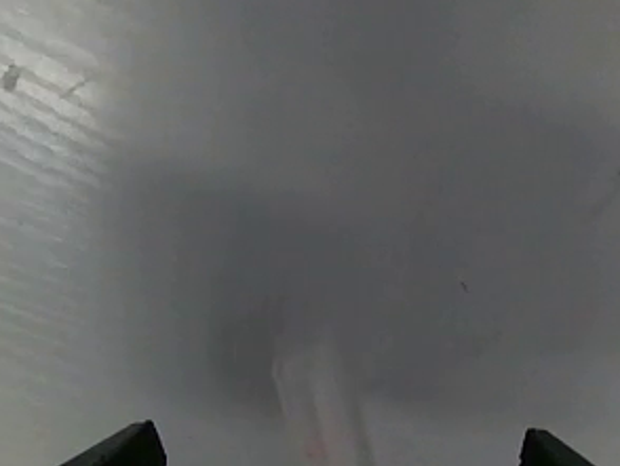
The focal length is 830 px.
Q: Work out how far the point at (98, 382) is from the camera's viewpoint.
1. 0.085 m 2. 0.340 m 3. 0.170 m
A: 3
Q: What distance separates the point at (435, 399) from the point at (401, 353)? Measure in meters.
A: 0.014 m
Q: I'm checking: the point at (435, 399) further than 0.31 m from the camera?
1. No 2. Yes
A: 1
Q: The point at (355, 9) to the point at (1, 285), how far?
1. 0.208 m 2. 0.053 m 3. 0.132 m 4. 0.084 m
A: 4
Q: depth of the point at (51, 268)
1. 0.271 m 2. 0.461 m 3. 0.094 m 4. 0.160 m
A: 4
